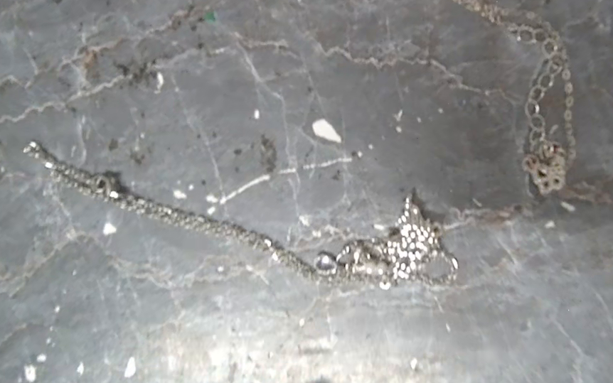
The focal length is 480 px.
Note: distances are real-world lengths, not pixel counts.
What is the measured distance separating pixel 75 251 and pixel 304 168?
0.262 ft

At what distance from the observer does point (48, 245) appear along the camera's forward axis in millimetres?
176

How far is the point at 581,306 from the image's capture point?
13.1cm

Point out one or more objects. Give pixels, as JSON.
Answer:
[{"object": "silver necklace", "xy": [400, 248]}]

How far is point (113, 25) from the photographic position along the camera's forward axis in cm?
15.4

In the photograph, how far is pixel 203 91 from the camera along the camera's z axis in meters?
0.151

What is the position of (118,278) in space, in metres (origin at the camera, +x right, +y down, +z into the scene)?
(-0.057, 0.026, 0.172)

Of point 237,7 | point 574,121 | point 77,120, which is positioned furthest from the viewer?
point 77,120

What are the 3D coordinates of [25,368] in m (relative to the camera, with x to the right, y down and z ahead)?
(-0.091, 0.056, 0.189)

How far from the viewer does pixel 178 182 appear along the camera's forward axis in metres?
0.159

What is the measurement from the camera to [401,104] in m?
0.135

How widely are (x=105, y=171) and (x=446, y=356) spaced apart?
0.391ft

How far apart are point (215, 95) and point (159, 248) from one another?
0.163ft

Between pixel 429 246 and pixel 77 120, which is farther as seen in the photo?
pixel 77 120

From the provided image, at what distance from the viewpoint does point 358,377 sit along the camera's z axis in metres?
0.156

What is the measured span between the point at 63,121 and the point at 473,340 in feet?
0.463

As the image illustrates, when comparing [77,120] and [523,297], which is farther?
[77,120]

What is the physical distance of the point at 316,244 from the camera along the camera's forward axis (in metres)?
0.151
